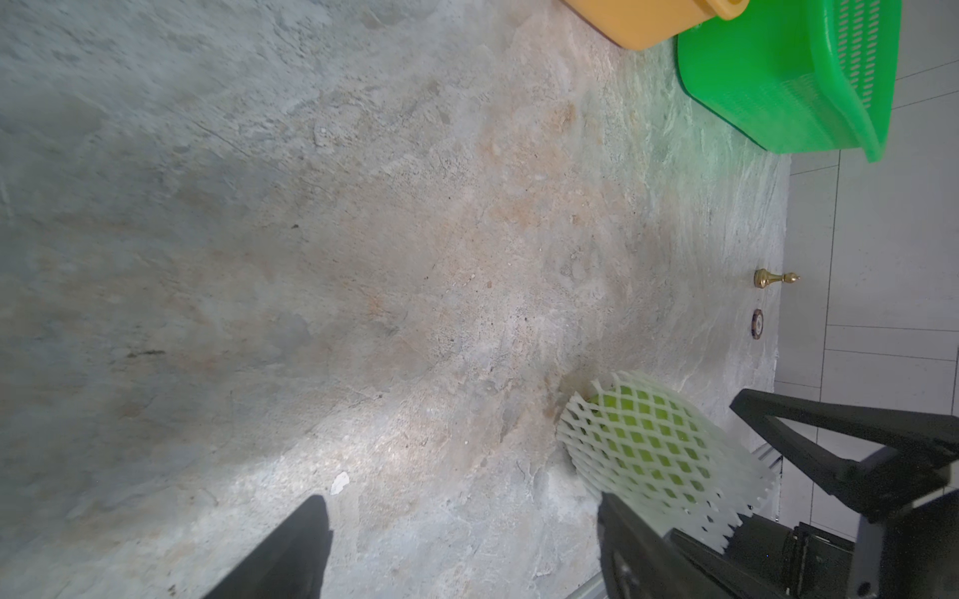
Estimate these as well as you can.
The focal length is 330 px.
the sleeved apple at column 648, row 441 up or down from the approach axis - down
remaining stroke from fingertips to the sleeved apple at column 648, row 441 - 0.08 m
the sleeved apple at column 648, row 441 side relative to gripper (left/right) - right
